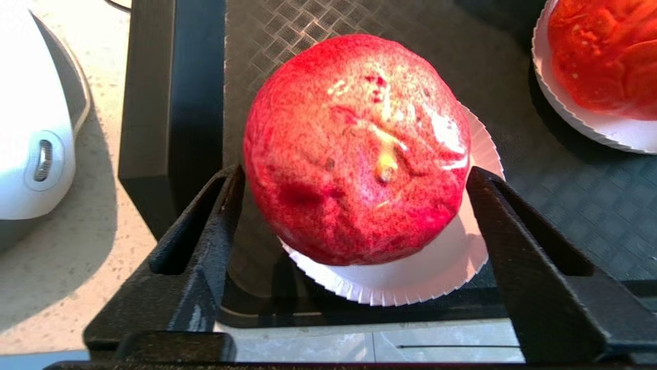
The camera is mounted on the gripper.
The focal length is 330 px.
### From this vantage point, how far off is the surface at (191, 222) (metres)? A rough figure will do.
approximately 0.09 m

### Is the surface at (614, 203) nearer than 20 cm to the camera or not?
yes

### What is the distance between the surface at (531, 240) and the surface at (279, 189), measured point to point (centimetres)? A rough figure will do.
approximately 7 cm

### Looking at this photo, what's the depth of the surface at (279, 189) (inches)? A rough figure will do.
approximately 4 in

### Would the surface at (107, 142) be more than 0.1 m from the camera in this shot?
yes

